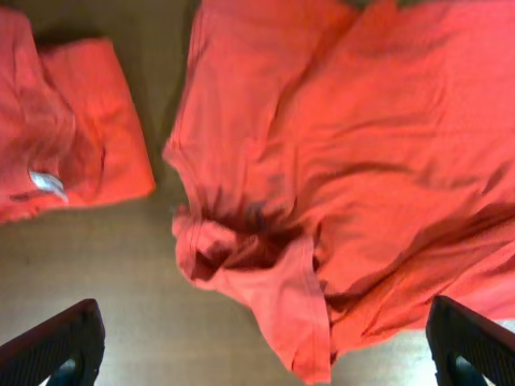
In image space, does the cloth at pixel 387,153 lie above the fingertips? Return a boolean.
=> True.
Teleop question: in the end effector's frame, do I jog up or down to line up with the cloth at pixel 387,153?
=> You'd move down.
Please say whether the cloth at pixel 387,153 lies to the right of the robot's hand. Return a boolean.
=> true
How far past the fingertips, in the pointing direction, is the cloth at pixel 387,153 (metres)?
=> 0.326 m or so.
